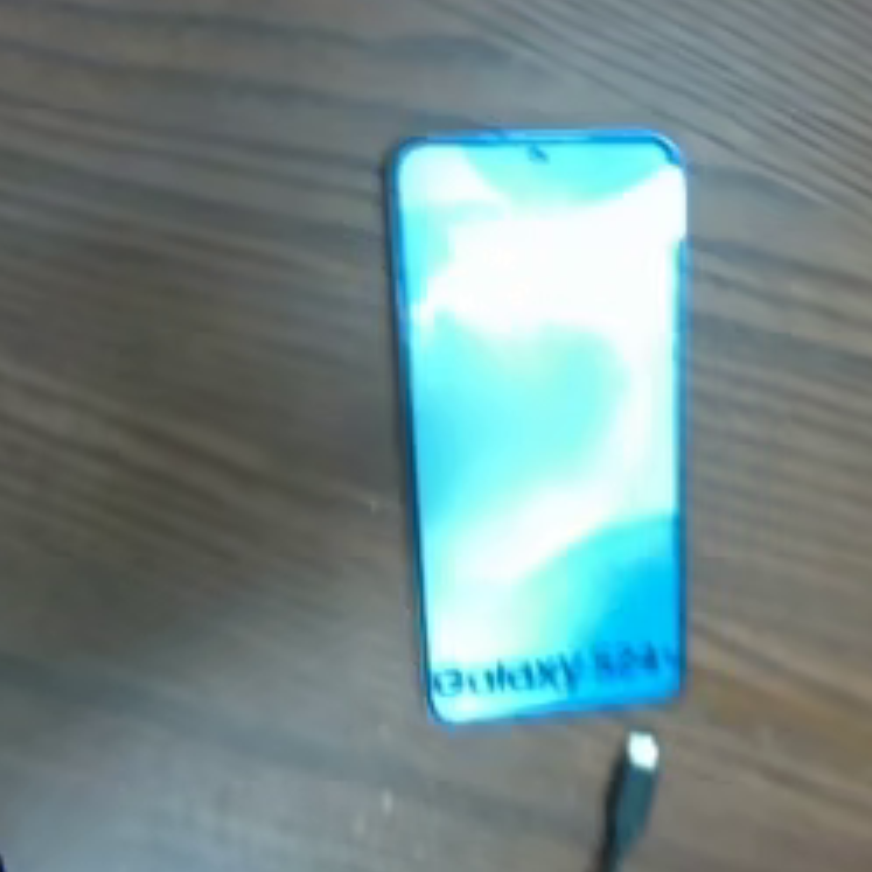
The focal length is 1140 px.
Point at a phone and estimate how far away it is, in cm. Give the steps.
Location: (534, 211)
Endpoints: (534, 133), (567, 709)
Size in pixels = sqrt((567 - 534)^2 + (709 - 133)^2) = 577 px
Physical size ≈ 15.6 cm
Depth = focal length * physical size / size in pixels = 1140 * 15.6 / 577 = 30.8 cm
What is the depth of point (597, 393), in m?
0.302
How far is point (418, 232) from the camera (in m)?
0.285
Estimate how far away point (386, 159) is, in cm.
28.7
